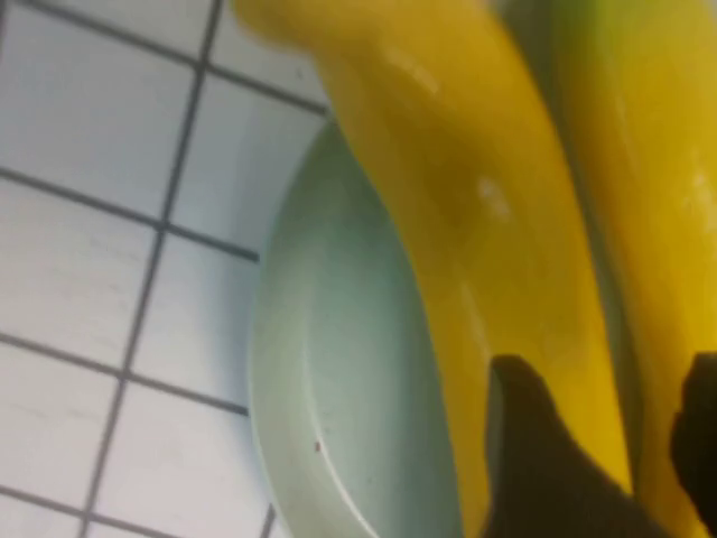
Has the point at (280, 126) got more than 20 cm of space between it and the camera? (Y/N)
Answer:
N
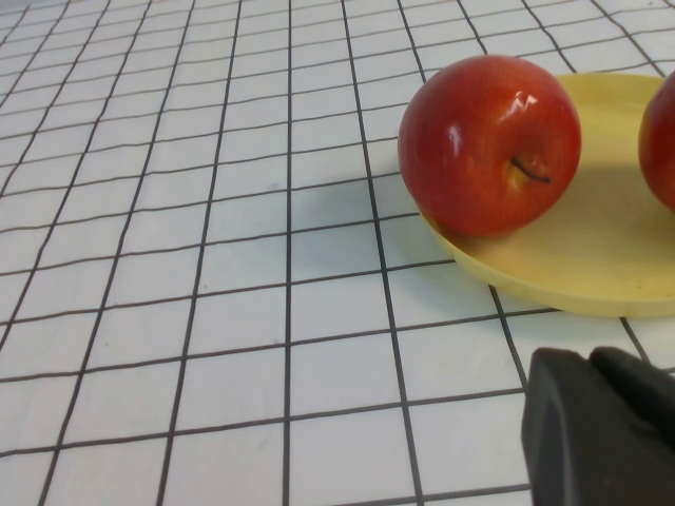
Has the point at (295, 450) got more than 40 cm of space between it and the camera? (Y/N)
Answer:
N
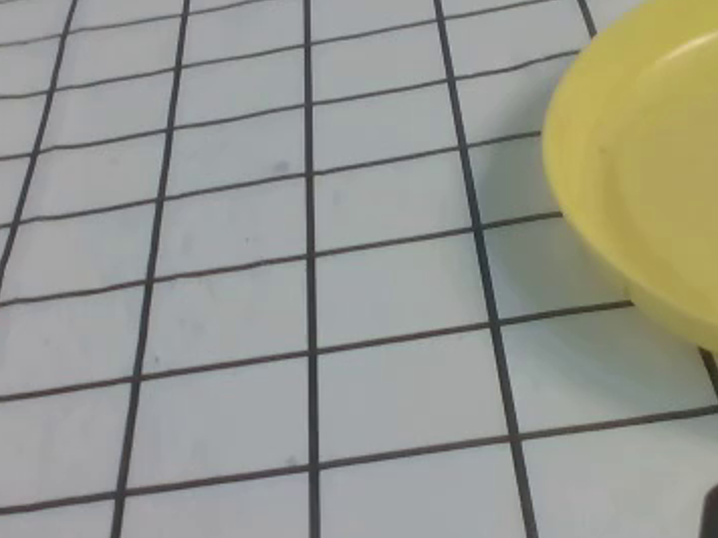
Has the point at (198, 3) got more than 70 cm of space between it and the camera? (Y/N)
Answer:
N
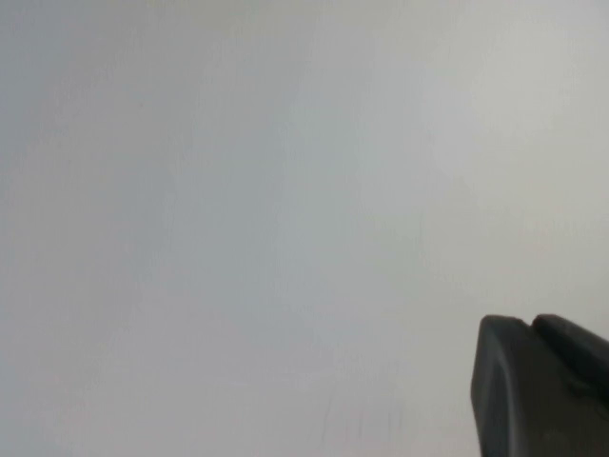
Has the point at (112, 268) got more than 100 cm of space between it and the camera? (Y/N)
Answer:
N
